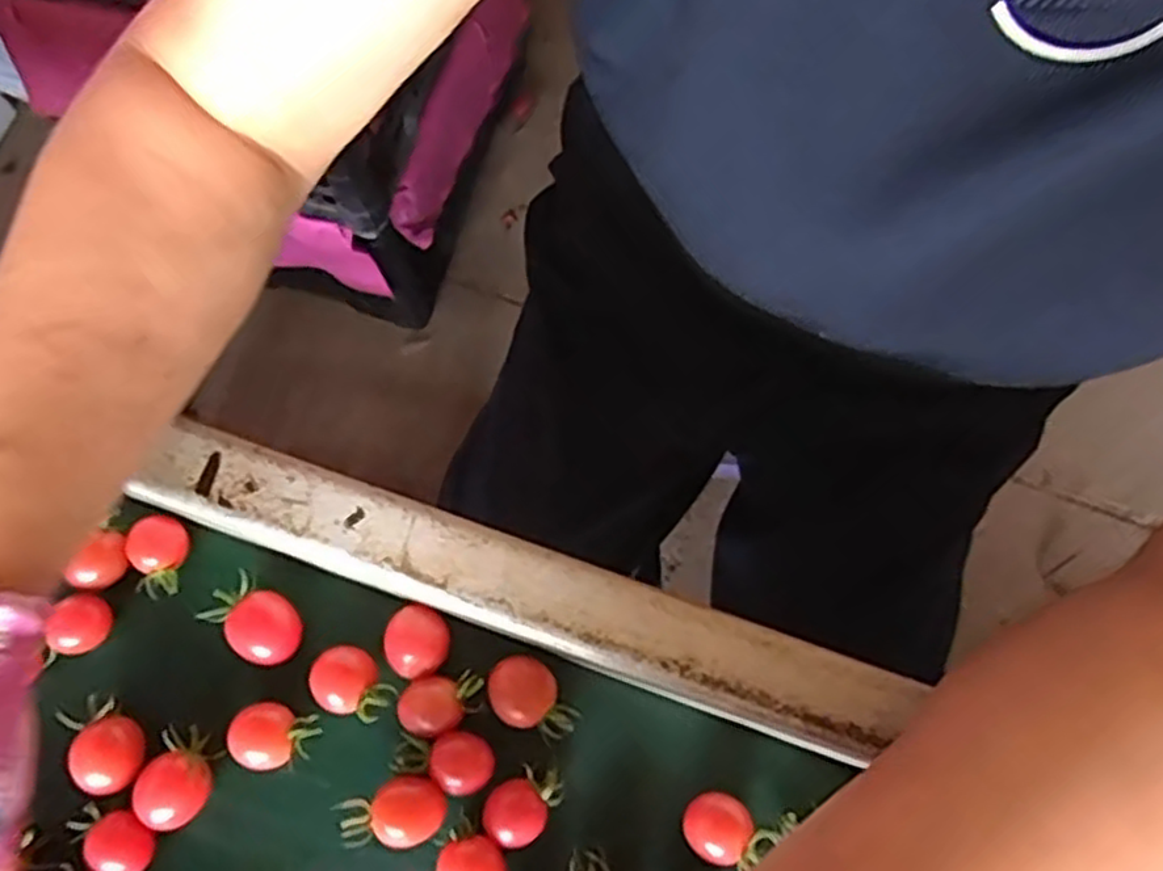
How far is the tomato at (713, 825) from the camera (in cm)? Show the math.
Edges: (717, 791), (717, 866)
True size ≈ 3.0 cm
Size in the image = 866 - 791 = 75 px
Focal length ≈ 850 px
Distance from the camera = focal length * true size / size in the image = 850 * 3.0 / 75 = 34.0 cm
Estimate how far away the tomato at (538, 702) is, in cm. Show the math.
Edges: (504, 658), (559, 740)
True size ≈ 4.1 cm
Size in the image = sqrt((559 - 504)^2 + (740 - 658)^2) = 99 px
Distance from the camera = focal length * true size / size in the image = 850 * 4.1 / 99 = 35.2 cm
